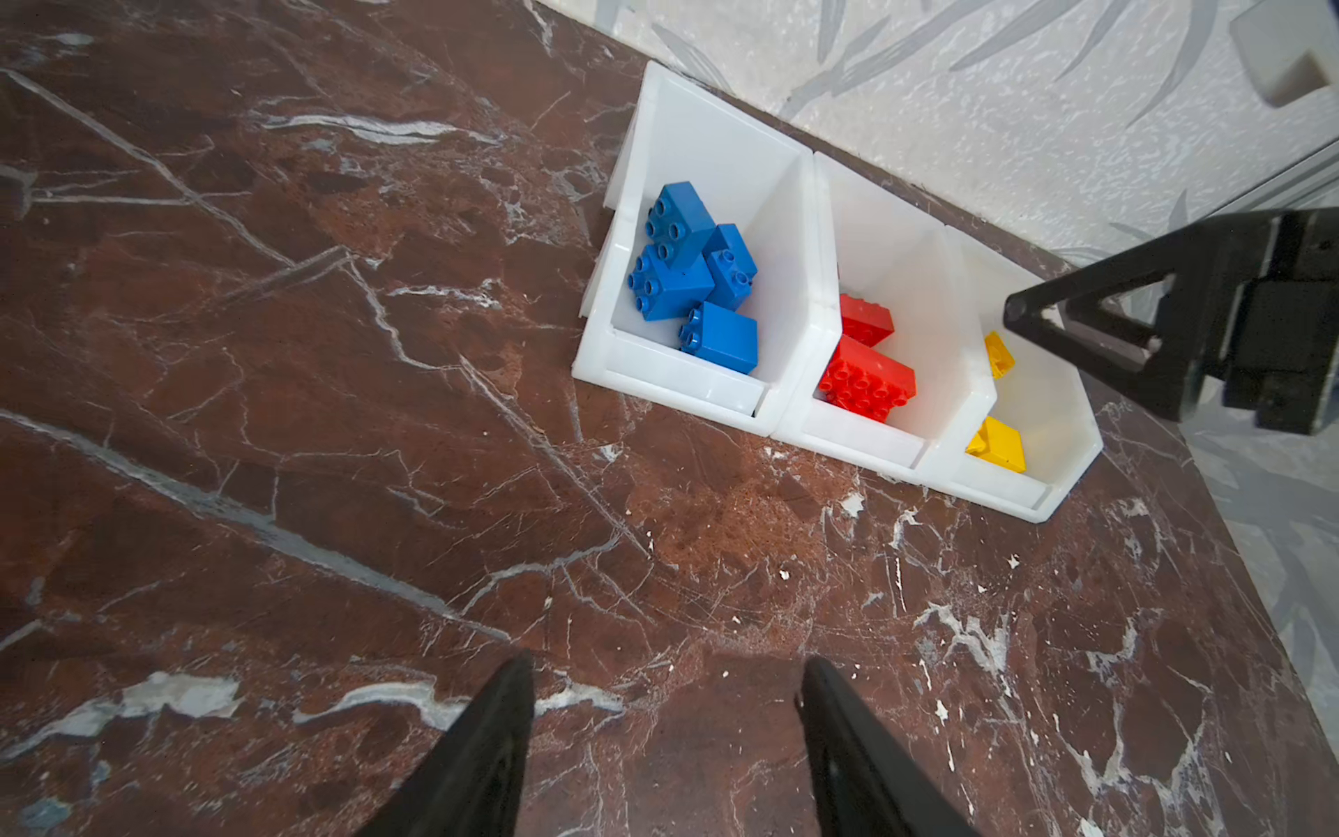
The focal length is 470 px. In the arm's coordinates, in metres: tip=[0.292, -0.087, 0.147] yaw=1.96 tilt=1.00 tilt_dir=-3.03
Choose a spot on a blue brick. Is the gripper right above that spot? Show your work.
Blue brick: at (718, 335)
Where the gripper would land: (535, 682)
Error right in the picture ≈ 0.080 m
Error up in the picture ≈ 0.171 m
Picture right, in the arm's axes = (cos(yaw), sin(yaw)) = (cos(1.96), sin(1.96)) = (-0.379, 0.925)
Picture up, in the arm's axes = (-sin(yaw), cos(yaw)) = (-0.925, -0.379)
Move = error right * picture right + error up * picture up = 0.080 * (-0.379, 0.925) + 0.171 * (-0.925, -0.379) = (-0.188, 0.009) m
New position = tip + move = (0.292, -0.087) + (-0.188, 0.009) = (0.104, -0.078) m
Length of the move = sqrt((-0.188)^2 + 0.009^2) = 0.188 m
Lined up (within 0.02 m)? 0.188 >= 0.02, so no
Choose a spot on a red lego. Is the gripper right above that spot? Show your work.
Red lego: at (867, 321)
Where the gripper would land: (535, 682)
Error right in the picture ≈ 0.208 m
Error up in the picture ≈ 0.220 m
Picture right, in the arm's axes = (cos(yaw), sin(yaw)) = (cos(1.96), sin(1.96)) = (-0.379, 0.925)
Picture up, in the arm's axes = (-sin(yaw), cos(yaw)) = (-0.925, -0.379)
Move = error right * picture right + error up * picture up = 0.208 * (-0.379, 0.925) + 0.220 * (-0.925, -0.379) = (-0.282, 0.109) m
New position = tip + move = (0.292, -0.087) + (-0.282, 0.109) = (0.010, 0.022) m
Length of the move = sqrt((-0.282)^2 + 0.109^2) = 0.302 m
Lined up (within 0.02 m)? 0.302 >= 0.02, so no
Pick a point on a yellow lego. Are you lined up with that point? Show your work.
Yellow lego: at (997, 443)
Where the gripper would land: (535, 682)
Error right in the picture ≈ 0.319 m
Error up in the picture ≈ 0.147 m
Picture right, in the arm's axes = (cos(yaw), sin(yaw)) = (cos(1.96), sin(1.96)) = (-0.379, 0.925)
Picture up, in the arm's axes = (-sin(yaw), cos(yaw)) = (-0.925, -0.379)
Move = error right * picture right + error up * picture up = 0.319 * (-0.379, 0.925) + 0.147 * (-0.925, -0.379) = (-0.257, 0.239) m
New position = tip + move = (0.292, -0.087) + (-0.257, 0.239) = (0.035, 0.152) m
Length of the move = sqrt((-0.257)^2 + 0.239^2) = 0.351 m
Lined up (within 0.02 m)? 0.351 >= 0.02, so no
